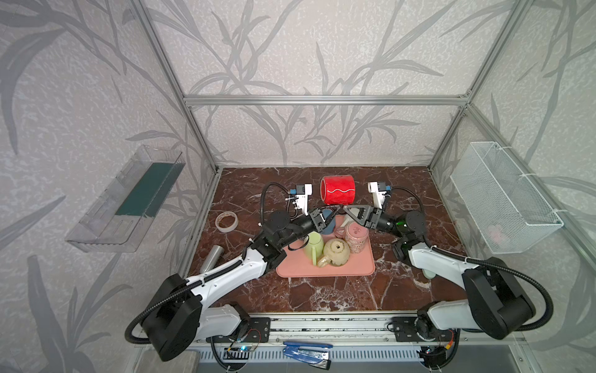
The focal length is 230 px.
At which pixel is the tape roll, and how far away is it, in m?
(231, 228), 0.987 m
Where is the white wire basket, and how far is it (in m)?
(507, 209), 0.651 m
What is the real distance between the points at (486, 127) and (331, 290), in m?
0.84
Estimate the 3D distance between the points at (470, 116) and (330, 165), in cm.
66.8
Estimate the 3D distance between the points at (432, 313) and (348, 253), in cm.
31.7
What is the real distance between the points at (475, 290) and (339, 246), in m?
0.46
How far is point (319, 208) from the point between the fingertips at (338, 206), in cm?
6.9
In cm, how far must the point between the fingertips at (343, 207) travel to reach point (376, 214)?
10.2
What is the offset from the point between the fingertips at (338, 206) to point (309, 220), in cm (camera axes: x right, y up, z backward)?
-8.5, -3.7, 4.9
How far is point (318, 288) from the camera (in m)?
0.84
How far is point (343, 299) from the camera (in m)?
0.82
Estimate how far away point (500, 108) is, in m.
0.83
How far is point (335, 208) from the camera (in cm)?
68.3
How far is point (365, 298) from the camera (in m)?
0.82
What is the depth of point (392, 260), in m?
0.91
